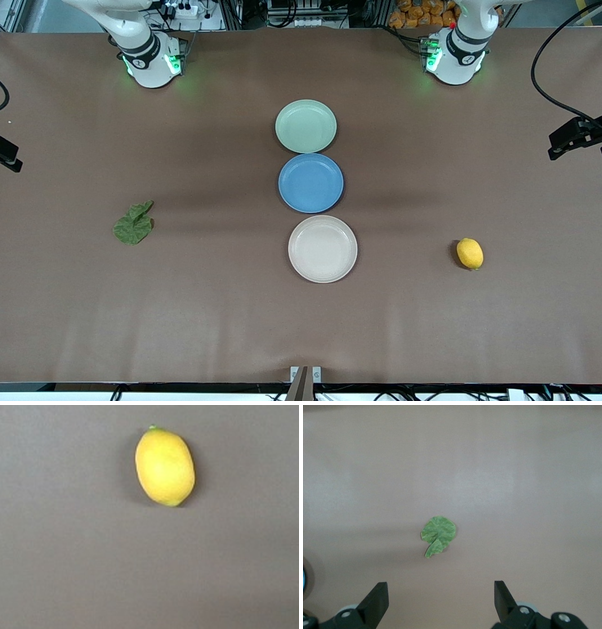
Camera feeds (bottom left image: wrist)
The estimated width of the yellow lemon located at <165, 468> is 7.4 cm.
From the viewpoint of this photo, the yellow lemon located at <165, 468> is 53.7 cm away.
